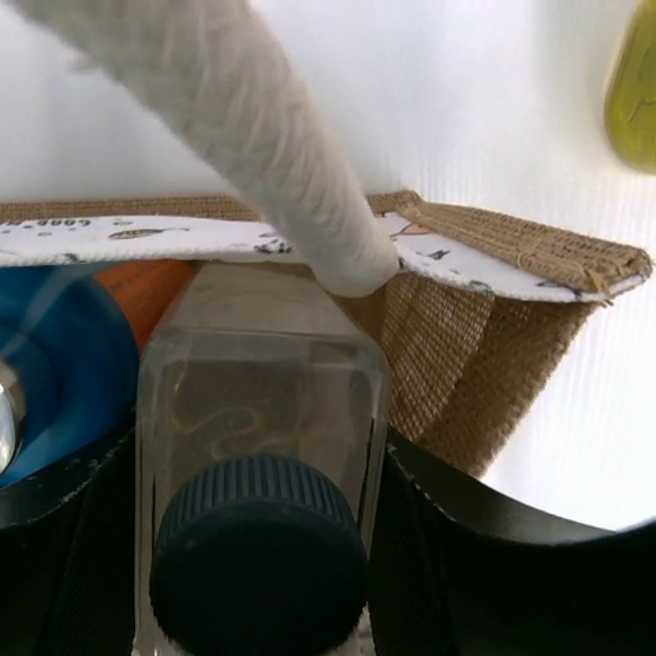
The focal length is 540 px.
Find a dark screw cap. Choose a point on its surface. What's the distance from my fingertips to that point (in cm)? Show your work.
Where the fingertips would meet: at (253, 405), depth ~ 14.9 cm
Dark screw cap: at (258, 547), depth ~ 8.2 cm
Forward = object depth - fingertip depth = 8.2 - 14.9 = -6.7 cm
Right of the fingertips ~ 0.3 cm
Down from the fingertips ~ 1.3 cm
Straight-line distance = sqrt(forward**2 + right**2 + down**2) = sqrt((-6.7)**2 + 0.3**2 + 1.3**2) = 6.8 cm
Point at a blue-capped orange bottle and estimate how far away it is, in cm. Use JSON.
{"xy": [36, 356], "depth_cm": 10.9}
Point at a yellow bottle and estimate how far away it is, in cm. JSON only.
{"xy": [649, 82], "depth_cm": 21.1}
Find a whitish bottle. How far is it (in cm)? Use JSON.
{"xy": [258, 410], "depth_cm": 10.0}
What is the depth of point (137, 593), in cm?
11.4
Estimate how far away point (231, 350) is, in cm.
9.7
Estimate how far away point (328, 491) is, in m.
0.091
